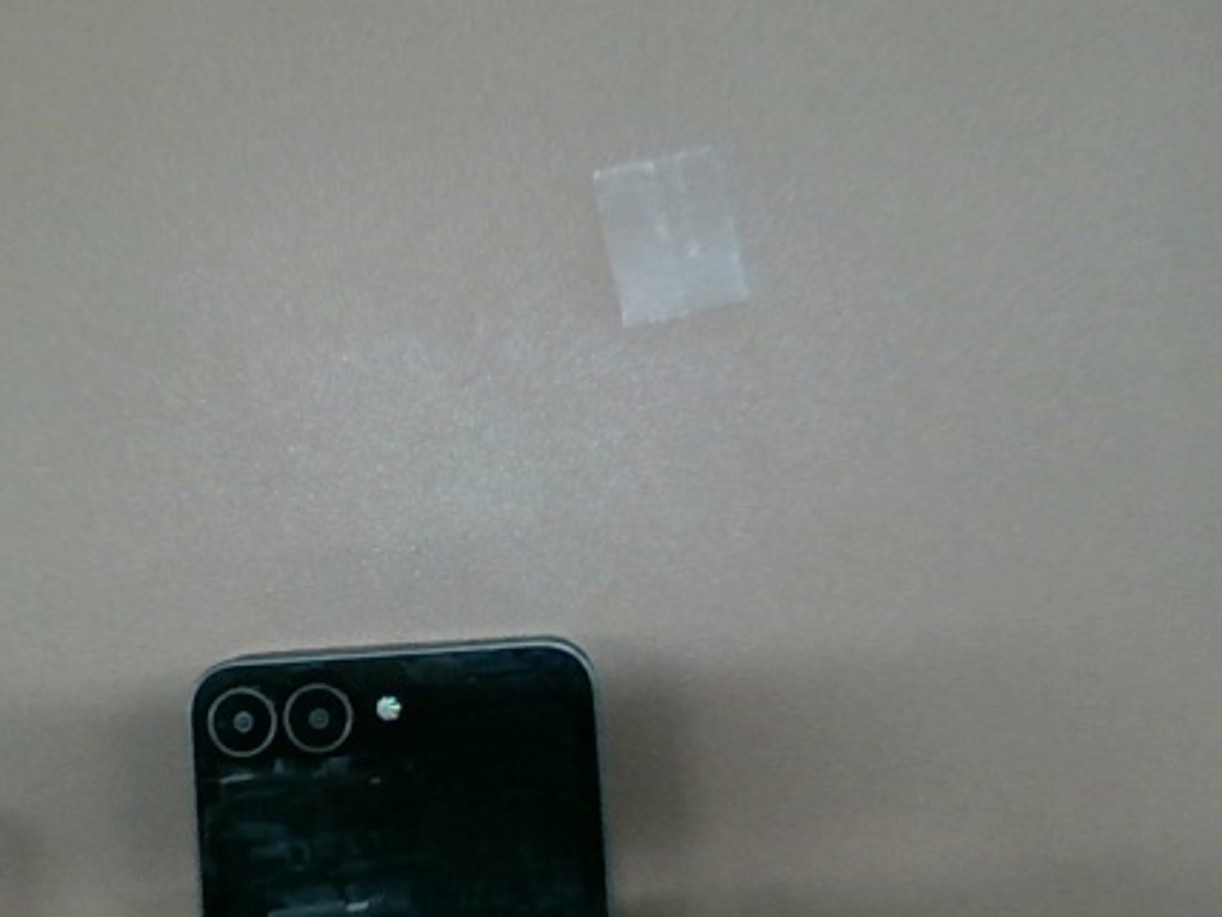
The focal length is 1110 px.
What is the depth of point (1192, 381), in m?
0.202
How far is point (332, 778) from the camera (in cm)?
18.2
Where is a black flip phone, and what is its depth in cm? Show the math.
Pixel: (395, 798)
Edge pixels: (205, 897), (607, 872)
Apparent size = sqrt((607 - 205)^2 + (897 - 872)^2) = 403 px
Real size ≈ 6.6 cm
Distance from the camera = focal length * real size / apparent size = 1110 * 6.6 / 403 = 18.2 cm
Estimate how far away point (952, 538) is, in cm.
20.2
